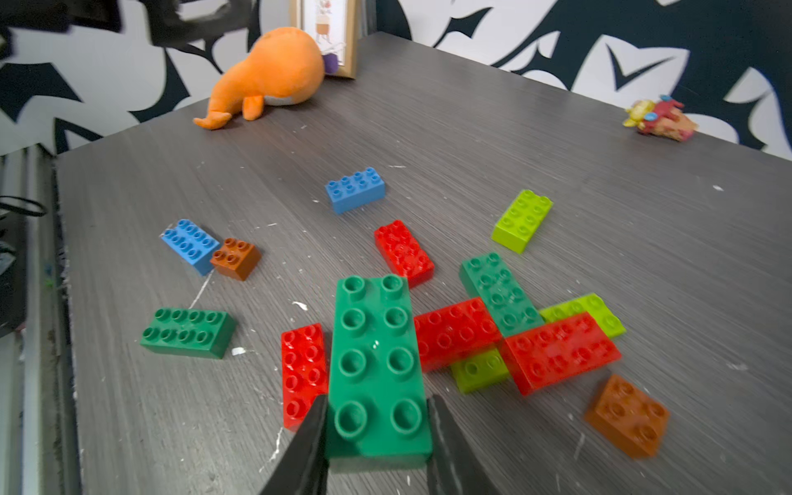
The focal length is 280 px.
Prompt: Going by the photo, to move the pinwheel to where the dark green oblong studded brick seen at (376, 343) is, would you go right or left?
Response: left

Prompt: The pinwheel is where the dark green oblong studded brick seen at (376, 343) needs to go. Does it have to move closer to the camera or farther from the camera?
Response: farther

